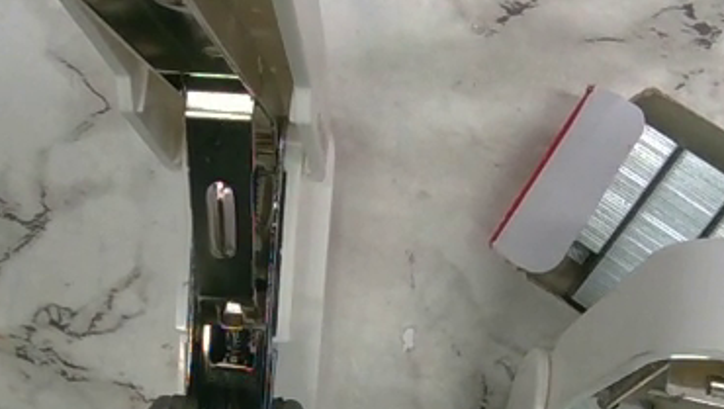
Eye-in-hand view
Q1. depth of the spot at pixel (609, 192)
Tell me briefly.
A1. Looks like 7 inches.

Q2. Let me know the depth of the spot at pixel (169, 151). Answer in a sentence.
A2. The camera is 5 inches from the spot at pixel (169, 151).

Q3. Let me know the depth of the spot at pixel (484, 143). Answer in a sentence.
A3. The camera is 7 inches from the spot at pixel (484, 143).

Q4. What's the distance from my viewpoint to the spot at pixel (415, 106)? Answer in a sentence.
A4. Its depth is about 7 inches.

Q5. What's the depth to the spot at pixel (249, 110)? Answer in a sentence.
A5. The spot at pixel (249, 110) sits about 5 inches away.

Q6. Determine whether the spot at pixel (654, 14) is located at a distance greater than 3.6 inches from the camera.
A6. Yes.

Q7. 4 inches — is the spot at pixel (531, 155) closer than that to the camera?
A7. No.

